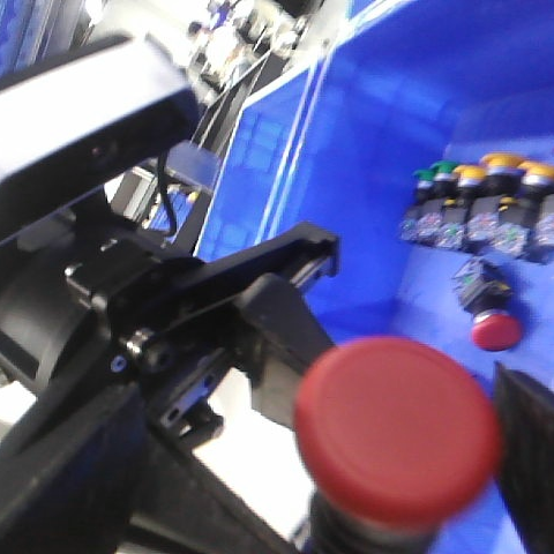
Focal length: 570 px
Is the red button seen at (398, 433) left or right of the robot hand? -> Easy: right.
